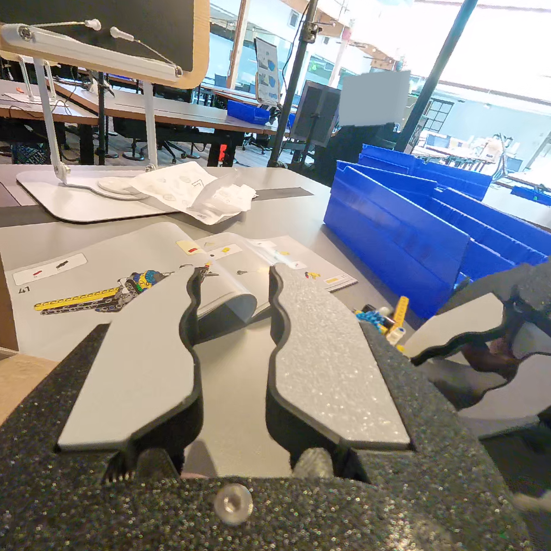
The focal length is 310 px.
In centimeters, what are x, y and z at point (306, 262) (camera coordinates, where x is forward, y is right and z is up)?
(41.2, 3.6, 1.5)

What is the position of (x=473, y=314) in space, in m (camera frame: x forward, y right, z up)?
(0.254, 0.145, -0.031)

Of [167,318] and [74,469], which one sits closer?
[74,469]

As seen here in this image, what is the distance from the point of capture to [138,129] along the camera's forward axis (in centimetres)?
166.7

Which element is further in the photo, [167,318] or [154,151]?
[154,151]

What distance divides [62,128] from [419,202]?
1.546m

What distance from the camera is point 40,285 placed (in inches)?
8.69

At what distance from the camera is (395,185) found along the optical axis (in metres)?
0.598

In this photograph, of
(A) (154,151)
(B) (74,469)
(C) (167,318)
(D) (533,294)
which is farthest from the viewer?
(A) (154,151)

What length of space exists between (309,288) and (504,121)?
6740 mm

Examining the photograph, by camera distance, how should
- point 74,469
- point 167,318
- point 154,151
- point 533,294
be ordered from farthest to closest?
point 154,151
point 533,294
point 167,318
point 74,469

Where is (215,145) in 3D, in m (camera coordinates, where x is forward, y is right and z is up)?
(2.491, -0.502, 1.020)

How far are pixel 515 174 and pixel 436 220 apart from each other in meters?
5.645

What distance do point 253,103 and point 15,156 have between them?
3.636m

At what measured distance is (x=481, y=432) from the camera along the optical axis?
21.5 centimetres

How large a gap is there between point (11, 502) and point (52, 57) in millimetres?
452

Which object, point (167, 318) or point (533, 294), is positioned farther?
point (533, 294)

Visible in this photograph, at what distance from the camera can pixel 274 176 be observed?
796mm

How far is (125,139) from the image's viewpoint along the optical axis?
4064 millimetres

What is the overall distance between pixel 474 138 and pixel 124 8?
6.396 meters

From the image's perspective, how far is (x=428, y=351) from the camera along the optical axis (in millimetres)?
253

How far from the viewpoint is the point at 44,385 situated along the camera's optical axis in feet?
0.217

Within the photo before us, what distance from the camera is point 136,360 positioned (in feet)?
0.248
